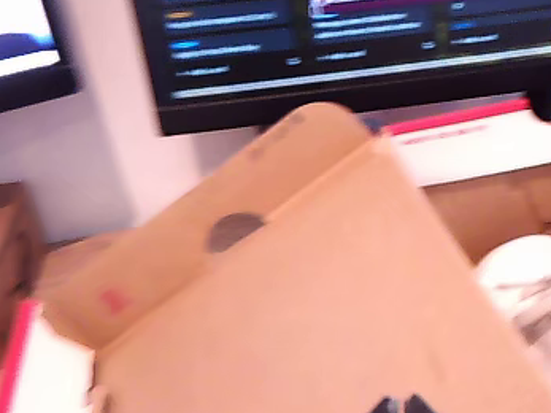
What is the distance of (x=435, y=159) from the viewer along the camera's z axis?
0.40 metres

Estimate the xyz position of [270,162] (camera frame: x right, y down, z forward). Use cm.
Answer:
(-0.2, -2.4, 40.3)

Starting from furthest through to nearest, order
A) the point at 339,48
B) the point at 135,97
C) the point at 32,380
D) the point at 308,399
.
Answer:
the point at 135,97 > the point at 339,48 > the point at 32,380 > the point at 308,399

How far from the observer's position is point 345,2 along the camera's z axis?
0.41 meters

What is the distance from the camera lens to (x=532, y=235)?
0.39 m

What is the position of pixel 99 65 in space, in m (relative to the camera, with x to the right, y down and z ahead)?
(-0.117, -0.094, 0.522)

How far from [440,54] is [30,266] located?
1.007 feet

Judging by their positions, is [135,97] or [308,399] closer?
[308,399]

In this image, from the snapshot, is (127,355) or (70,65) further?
(70,65)

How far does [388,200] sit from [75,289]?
0.20 meters

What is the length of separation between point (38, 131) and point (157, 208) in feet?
0.32

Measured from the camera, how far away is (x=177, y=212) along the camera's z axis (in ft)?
1.37

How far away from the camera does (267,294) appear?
0.34m

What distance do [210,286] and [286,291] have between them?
0.232 ft

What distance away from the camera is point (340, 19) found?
417 mm

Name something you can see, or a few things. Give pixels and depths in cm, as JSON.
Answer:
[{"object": "red shoebox", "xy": [335, 350], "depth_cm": 27.0}]

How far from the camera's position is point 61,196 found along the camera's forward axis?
561 mm

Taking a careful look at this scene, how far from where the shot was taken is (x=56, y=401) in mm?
352
